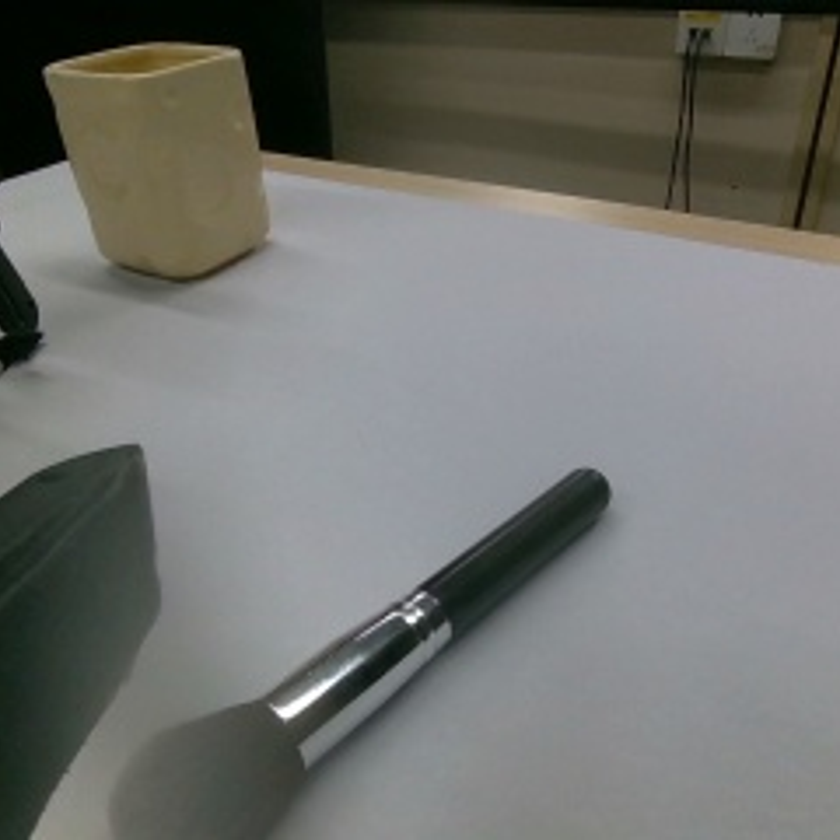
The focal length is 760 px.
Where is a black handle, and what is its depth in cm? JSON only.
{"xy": [474, 586], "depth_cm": 21.0}
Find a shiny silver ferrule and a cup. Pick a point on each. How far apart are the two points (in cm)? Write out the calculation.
Shiny silver ferrule: at (355, 673), depth ~ 18.3 cm
Cup: at (152, 106), depth ~ 36.6 cm
Offset in the image plane ~ 24.5 cm
Depth offset = 36.6 - 18.3 = 18.3 cm
Straight-line distance = sqrt(offset in the image plane**2 + depth offset**2) = sqrt(24.5**2 + 18.3**2) = 30.6 cm
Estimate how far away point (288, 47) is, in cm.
124.6
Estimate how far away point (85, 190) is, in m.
0.41
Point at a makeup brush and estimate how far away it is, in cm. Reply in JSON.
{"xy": [211, 782], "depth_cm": 16.8}
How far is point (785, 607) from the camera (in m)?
0.21
